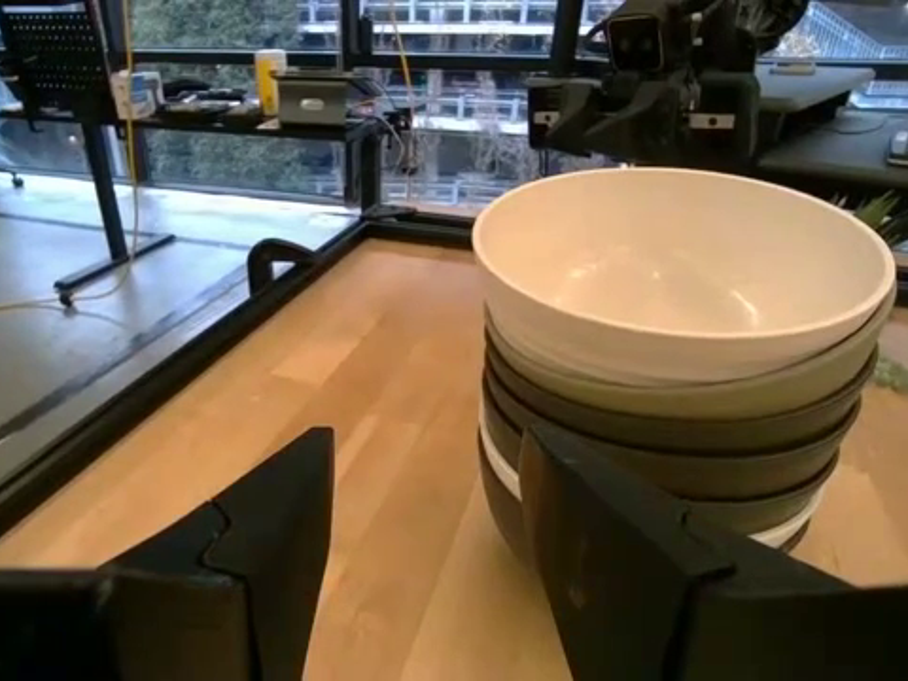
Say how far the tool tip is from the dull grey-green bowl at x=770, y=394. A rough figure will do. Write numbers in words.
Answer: fifteen centimetres
